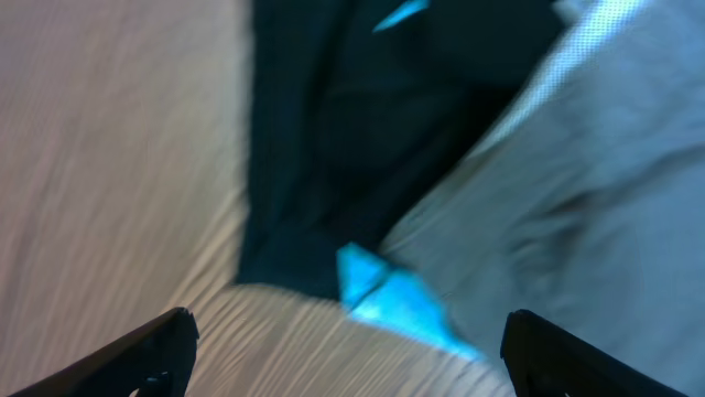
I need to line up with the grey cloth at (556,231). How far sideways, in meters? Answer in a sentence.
The sideways correction needed to align the end effector with the grey cloth at (556,231) is 0.099 m right.
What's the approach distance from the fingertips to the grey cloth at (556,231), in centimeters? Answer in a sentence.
The forward distance from the fingertips along the gripper's pointing direction to the grey cloth at (556,231) is 7.7 cm.
